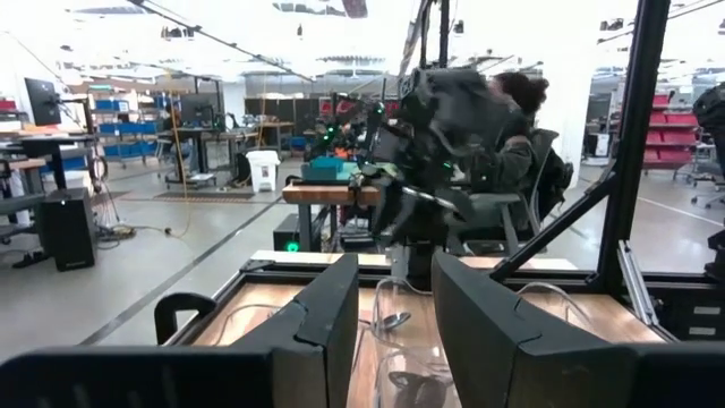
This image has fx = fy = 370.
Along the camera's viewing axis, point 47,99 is 3441 millimeters out.
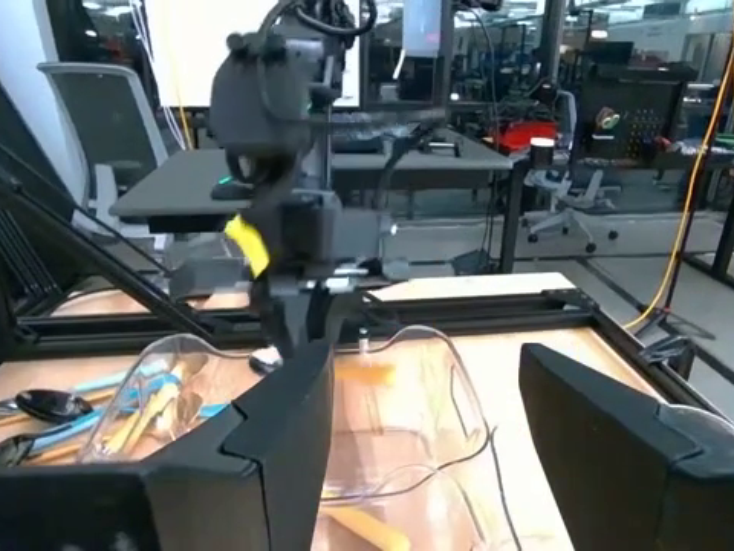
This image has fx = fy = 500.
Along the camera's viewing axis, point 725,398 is 1806 millimeters out.
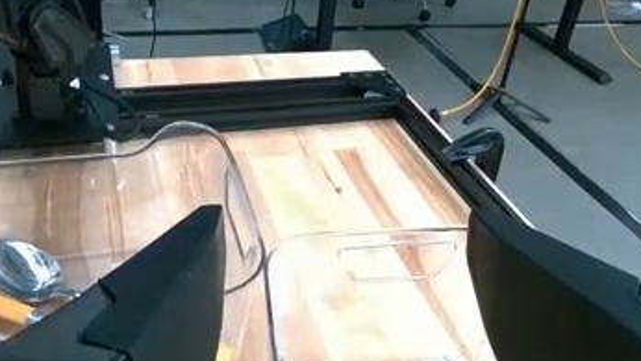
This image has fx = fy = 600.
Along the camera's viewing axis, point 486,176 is 610 millimeters out.
